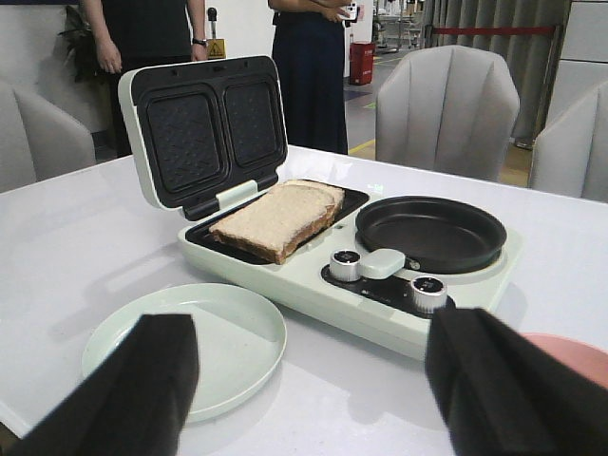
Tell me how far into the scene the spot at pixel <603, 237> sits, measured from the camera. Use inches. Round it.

around 26 inches

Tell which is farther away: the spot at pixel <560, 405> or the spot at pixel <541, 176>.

the spot at pixel <541, 176>

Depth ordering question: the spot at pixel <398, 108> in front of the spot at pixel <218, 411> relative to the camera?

no

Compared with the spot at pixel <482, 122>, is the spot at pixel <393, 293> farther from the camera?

no

